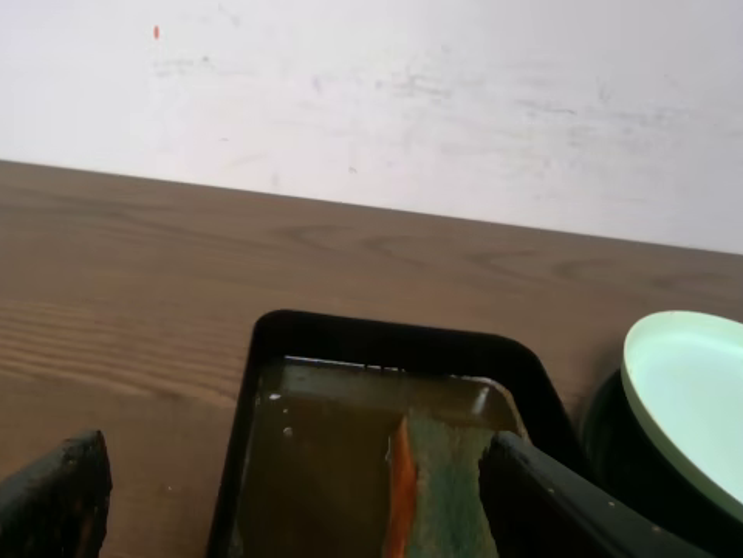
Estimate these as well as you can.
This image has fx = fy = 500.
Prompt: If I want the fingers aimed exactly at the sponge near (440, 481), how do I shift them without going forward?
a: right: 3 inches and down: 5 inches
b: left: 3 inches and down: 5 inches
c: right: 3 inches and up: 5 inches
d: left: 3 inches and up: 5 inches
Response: a

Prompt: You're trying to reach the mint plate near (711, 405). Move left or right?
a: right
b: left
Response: a

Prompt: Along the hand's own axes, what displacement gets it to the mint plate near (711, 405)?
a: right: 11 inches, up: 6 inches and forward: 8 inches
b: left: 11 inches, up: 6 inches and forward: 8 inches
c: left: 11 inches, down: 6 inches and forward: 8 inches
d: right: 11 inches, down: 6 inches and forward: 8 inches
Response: d

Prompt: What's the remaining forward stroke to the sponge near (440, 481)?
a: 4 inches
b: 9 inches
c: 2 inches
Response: a

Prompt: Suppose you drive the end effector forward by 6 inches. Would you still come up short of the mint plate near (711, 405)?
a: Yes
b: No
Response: a

